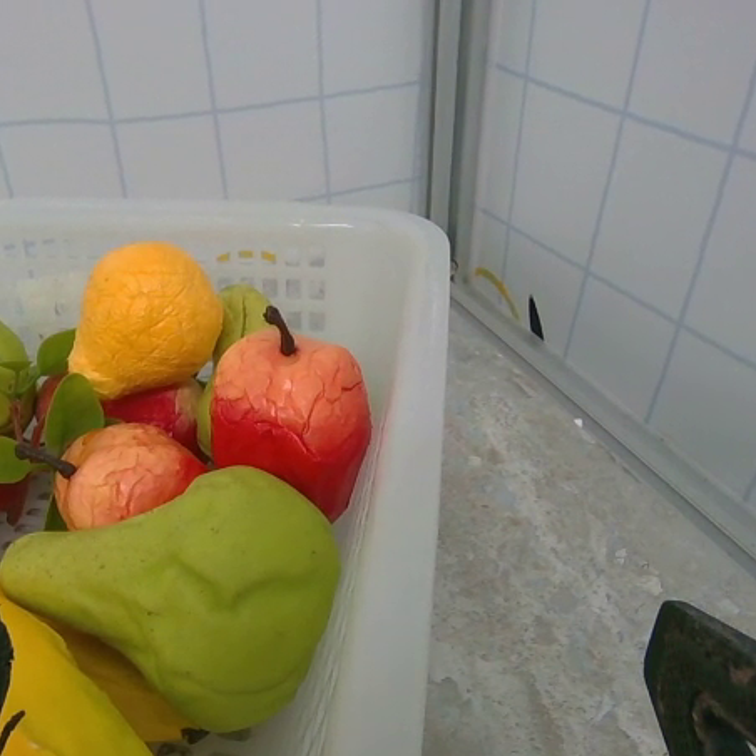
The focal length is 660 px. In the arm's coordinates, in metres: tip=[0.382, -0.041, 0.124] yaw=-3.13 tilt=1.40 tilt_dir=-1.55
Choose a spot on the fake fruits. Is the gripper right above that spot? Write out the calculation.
Fake fruits: at (191, 586)
Going straight down, the gripper lands at: (337, 741)
Error right in the image: about -0.033 m
Error up in the image: about 0.044 m
Image right, in the arm's axes = (cos(yaw), sin(yaw)) = (cos(-3.13), sin(-3.13)) = (-1.000, -0.012)
Image up, in the arm's axes = (-sin(yaw), cos(yaw)) = (0.012, -1.000)
Move = error right * image right + error up * image up = -0.033 * (-1.000, -0.012) + 0.044 * (0.012, -1.000) = (0.034, -0.044) m
Target = tip + move = (0.382, -0.041) + (0.034, -0.044) = (0.416, -0.085) m
Distance to move = sqrt(0.034^2 + (-0.044)^2) = 0.056 m
Lined up (within 0.02 m)? 0.056 >= 0.02, so no
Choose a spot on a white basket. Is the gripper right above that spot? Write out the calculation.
White basket: at (393, 268)
Going straight down, the gripper lands at: (337, 741)
Error right in the image: about 0.027 m
Error up in the image: about 0.187 m
Image right, in the arm's axes = (cos(yaw), sin(yaw)) = (cos(-3.13), sin(-3.13)) = (-1.000, -0.012)
Image up, in the arm's axes = (-sin(yaw), cos(yaw)) = (0.012, -1.000)
Move = error right * image right + error up * image up = 0.027 * (-1.000, -0.012) + 0.187 * (0.012, -1.000) = (-0.025, -0.187) m
Target = tip + move = (0.382, -0.041) + (-0.025, -0.187) = (0.357, -0.228) m
Distance to move = sqrt((-0.025)^2 + (-0.187)^2) = 0.189 m
Lined up (within 0.02 m)? 0.189 >= 0.02, so no
